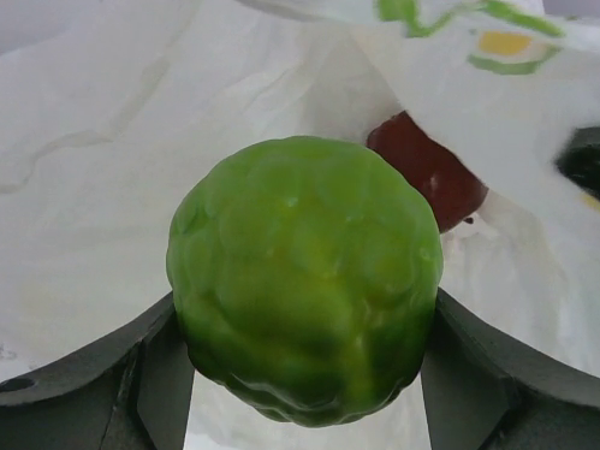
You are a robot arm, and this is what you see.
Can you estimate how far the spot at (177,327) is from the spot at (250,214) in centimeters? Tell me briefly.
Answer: 4.2 cm
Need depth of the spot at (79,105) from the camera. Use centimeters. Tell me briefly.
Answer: Close to 23.2 cm.
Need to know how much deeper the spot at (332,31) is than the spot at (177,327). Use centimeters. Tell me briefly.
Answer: The gap is 20.6 cm.
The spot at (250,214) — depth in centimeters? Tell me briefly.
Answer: 10.0 cm from the camera.
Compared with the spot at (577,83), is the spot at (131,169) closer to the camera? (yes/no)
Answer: no
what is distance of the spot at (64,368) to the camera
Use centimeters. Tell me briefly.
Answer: 8.4 cm or so.
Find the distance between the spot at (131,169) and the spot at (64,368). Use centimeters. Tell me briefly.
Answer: Approximately 17.5 cm.
